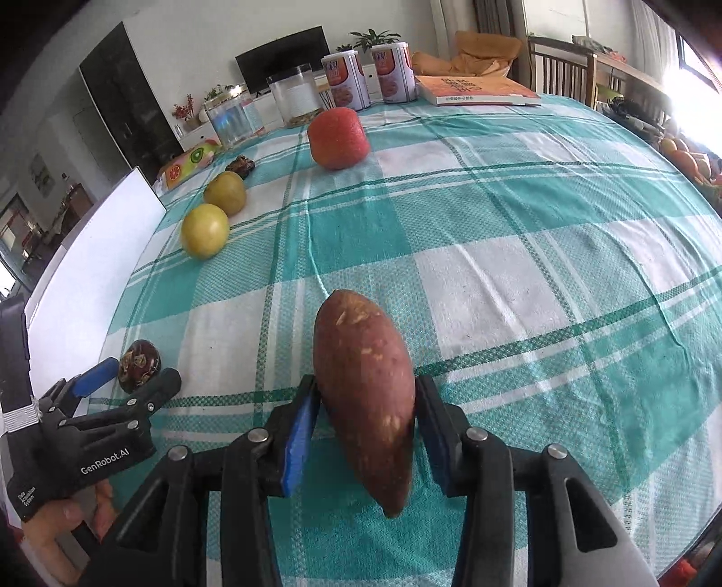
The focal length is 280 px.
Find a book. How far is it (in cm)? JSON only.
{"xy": [445, 90], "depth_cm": 34.2}
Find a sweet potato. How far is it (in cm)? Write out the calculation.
Pixel: (362, 363)
Edges: (328, 414), (414, 389)
Apparent size = √((414 - 328)² + (414 - 389)²) = 90 px
Real size ≈ 3.4 cm
Depth = focal length × real size / apparent size = 280 × 3.4 / 90 = 10.6 cm
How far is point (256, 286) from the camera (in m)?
0.190
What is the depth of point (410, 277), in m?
0.163
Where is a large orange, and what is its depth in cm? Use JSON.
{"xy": [337, 137], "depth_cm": 22.3}
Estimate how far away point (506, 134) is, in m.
0.255
